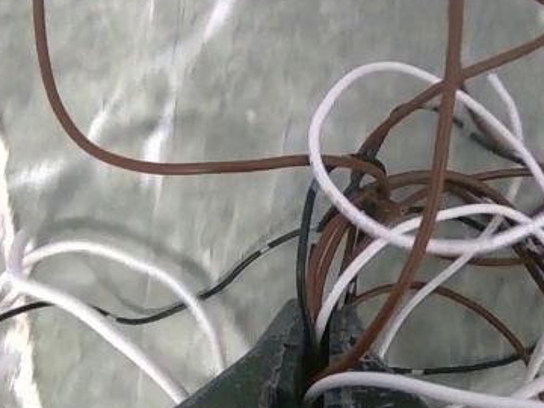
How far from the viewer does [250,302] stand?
166 mm

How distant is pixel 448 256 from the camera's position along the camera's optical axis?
139 mm

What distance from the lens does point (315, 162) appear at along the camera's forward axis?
0.147m

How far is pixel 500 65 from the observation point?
0.481ft

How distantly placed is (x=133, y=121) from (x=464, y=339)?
0.320 ft

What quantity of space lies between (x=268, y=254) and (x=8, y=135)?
0.072m

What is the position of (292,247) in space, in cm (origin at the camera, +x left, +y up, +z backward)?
(-0.5, -1.1, -16.2)

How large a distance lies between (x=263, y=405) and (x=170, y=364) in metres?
0.092

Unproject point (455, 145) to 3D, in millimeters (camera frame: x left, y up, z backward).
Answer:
(-43, 14, -151)

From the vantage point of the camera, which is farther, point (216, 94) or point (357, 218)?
point (216, 94)

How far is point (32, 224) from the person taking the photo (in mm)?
175

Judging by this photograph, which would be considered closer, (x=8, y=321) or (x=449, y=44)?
(x=449, y=44)

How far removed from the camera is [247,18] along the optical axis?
15.8 cm

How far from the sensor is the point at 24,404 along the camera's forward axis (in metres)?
0.182

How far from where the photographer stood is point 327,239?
0.475 ft

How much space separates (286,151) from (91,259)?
0.058m

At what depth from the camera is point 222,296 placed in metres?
0.167

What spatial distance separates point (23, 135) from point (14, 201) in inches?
0.68

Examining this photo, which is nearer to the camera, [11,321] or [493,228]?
[493,228]

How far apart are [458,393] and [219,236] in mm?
69

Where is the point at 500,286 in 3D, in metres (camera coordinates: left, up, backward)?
(-0.056, -0.020, -0.152)
